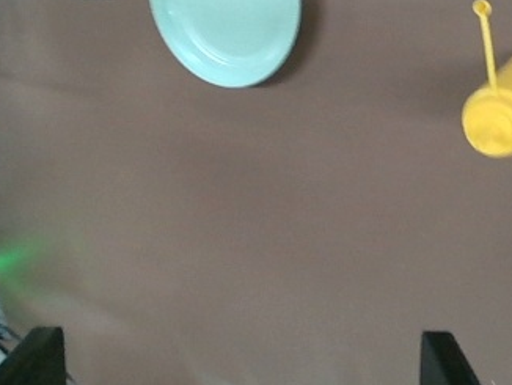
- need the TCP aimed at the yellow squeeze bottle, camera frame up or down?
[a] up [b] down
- a
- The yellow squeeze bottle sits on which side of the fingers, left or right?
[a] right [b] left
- a
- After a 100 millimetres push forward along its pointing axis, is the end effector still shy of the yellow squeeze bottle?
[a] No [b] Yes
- b
